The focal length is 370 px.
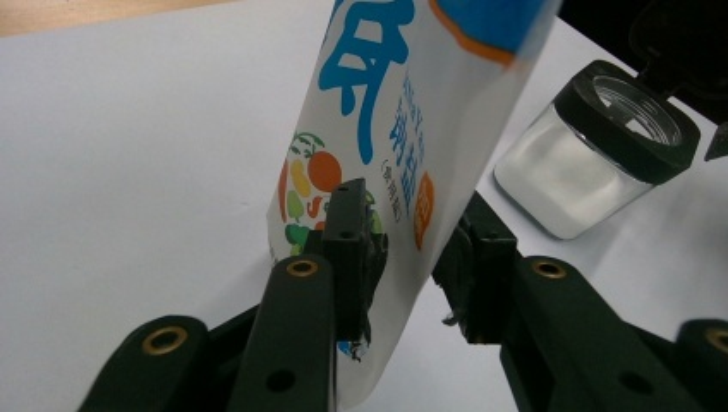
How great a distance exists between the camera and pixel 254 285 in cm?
16.7

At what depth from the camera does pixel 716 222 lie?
321mm

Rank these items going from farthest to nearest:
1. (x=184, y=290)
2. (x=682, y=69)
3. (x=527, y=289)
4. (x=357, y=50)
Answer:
1. (x=682, y=69)
2. (x=184, y=290)
3. (x=357, y=50)
4. (x=527, y=289)

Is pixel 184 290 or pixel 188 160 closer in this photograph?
pixel 184 290

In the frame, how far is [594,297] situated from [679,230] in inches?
12.34

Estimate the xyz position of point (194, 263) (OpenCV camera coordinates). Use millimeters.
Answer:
(-75, 25, 165)

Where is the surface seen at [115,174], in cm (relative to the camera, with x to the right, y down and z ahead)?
(-11.9, -1.5, 17.7)

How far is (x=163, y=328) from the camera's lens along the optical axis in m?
0.059

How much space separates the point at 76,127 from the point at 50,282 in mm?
84

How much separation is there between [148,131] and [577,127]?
22.9 centimetres

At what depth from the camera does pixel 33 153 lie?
6.72 inches

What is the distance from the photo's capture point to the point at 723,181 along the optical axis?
0.370 metres

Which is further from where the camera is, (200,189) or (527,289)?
(200,189)

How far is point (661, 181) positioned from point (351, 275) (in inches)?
7.69

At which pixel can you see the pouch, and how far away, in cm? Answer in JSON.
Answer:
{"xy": [387, 110], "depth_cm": 8.9}

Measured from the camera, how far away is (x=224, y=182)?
19.3 centimetres

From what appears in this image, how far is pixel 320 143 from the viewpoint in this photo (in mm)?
108

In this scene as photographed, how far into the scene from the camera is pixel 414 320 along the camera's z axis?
0.595ft
